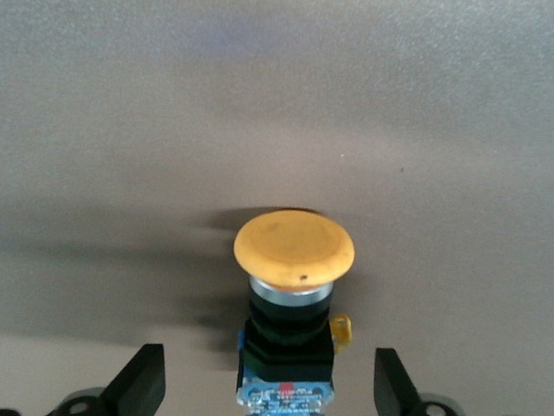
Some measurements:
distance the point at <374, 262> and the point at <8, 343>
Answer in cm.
15.7
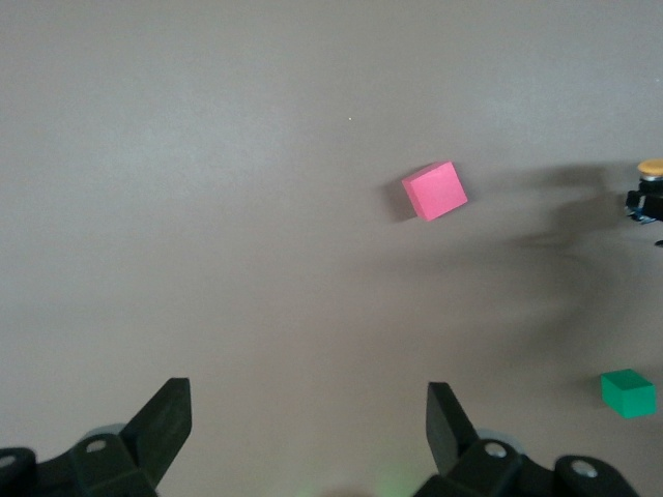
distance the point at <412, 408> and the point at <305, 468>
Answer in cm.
21.3
